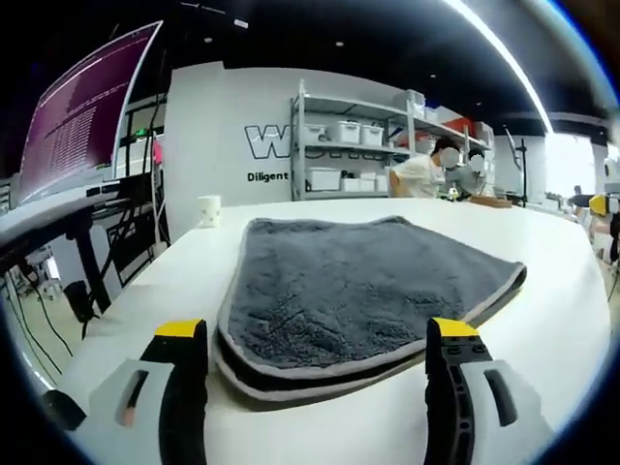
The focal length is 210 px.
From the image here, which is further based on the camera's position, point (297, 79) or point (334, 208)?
point (297, 79)

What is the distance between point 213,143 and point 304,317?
2.692 metres

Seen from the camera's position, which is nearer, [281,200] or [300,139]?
[300,139]

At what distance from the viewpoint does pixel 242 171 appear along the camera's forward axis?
249.0cm

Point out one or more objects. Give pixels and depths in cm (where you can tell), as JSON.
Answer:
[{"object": "monitor", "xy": [82, 111]}, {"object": "white table", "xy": [542, 320]}, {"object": "white cup", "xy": [208, 210], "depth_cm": 49.8}, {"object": "folded grey towel", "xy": [358, 291], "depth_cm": 19.4}]

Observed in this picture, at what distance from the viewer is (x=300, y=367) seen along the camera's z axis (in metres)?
0.105

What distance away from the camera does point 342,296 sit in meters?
0.184

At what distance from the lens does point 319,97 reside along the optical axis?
1.940m

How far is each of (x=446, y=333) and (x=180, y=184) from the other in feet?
9.093

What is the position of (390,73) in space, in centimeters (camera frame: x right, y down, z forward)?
(123.6, -253.5, 236.5)

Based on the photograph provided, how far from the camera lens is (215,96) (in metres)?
2.028

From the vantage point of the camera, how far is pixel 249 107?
7.494 ft

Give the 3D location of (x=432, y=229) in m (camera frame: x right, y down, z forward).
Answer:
(0.297, -0.006, 0.449)

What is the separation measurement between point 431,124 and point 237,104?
113.02 inches

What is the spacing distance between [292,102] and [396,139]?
1.784m

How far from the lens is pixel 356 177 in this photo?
2.943 m

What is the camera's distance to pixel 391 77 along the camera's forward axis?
2.473 meters

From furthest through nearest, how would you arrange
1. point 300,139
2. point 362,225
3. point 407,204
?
point 300,139 → point 407,204 → point 362,225
